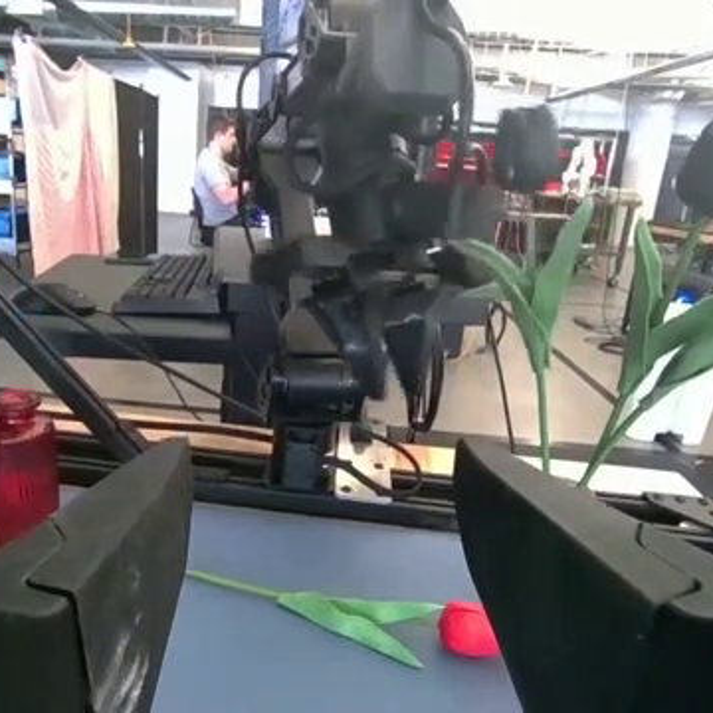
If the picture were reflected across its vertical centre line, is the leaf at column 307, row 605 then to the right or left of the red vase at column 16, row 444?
Left

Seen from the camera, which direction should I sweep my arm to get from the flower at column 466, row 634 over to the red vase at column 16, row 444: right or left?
Left

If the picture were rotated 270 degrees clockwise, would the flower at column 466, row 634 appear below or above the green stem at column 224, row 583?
Above

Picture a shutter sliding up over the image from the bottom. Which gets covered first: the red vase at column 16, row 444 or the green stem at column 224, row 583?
The green stem

